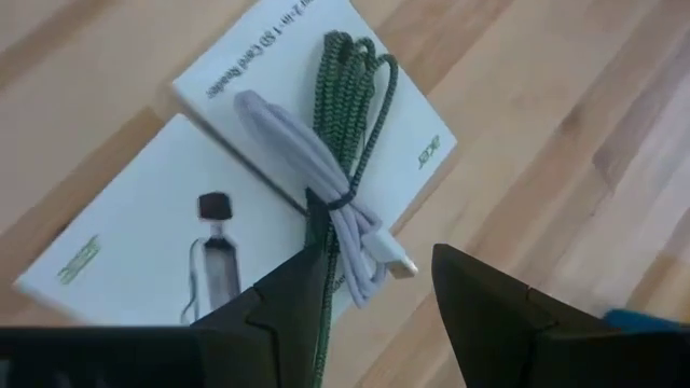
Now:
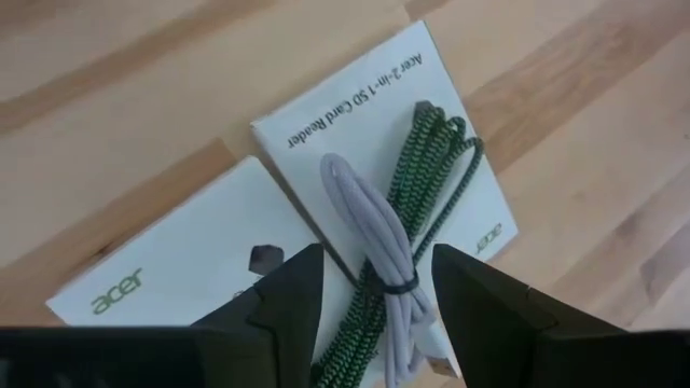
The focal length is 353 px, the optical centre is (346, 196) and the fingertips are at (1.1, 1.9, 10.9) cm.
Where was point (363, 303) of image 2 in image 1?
[315, 228]
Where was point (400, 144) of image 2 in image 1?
[315, 74]
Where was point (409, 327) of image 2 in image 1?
[358, 239]
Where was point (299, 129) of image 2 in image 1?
[215, 80]
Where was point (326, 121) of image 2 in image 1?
[239, 67]
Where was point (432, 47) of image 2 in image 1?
out of view
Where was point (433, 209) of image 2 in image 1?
[365, 131]
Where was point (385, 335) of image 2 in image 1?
[341, 254]
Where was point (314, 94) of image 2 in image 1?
[222, 43]
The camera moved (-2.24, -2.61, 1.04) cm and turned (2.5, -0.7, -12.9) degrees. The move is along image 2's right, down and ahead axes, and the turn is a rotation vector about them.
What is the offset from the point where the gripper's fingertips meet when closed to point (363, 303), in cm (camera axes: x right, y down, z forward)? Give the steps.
In image 1: (315, 228)
Lens distortion: small
Corrected for the turn = (315, 228) rotated by (-2.5, 0.7, 12.9) degrees = (311, 236)
Shift in y = 236 − 303 = -67 px
Pixels from centre = 236 − 196 = 40 px
Depth = (focal length × move down − pixels from centre × move ahead) / shift = (353 × (-2.61) − 40 × 1.04) / (-67) = (-921.33 − 41.6) / (-67) = -962.93 / (-67) = 14.4 cm
Right of the camera = (x − centre x) × depth / focal length = (363 − 346) × 14.4 / 353 = 0.7 cm
Down from the camera = (y − centre y) × depth / focal length = (303 − 196) × 14.4 / 353 = 4.4 cm
From the fingertips = (right, down, depth) − fingertips = (0.7, 4.4, 14.4) − (1.1, 1.9, 10.9) = (-0.4, 2.5, 3.5) cm
Between the fingers? no
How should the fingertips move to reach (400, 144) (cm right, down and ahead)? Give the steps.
In image 1: (315, 74)
Lens distortion: small
Corrected for the turn = (315, 74) rotated by (-2.5, 0.7, 12.9) degrees = (346, 88)
Shift in y = 88 − 144 = -56 px
Pixels from centre = 88 − 196 = -108 px
Depth = (focal length × move down − pixels from centre × move ahead) / shift = (353 × (-2.61) − (-108) × 1.04) / (-56) = (-921.33 − (-112.32)) / (-56) = -809.01 / (-56) = 14.4 cm
Right of the camera = (x − centre x) × depth / focal length = (400 − 346) × 14.4 / 353 = 2.2 cm
Down from the camera = (y − centre y) × depth / focal length = (144 − 196) × 14.4 / 353 = -2.1 cm
From the fingertips = (right, down, depth) − fingertips = (2.2, -2.1, 14.4) − (1.1, 1.9, 10.9) = (1.1, -4.0, 3.5) cm
Between the fingers? no
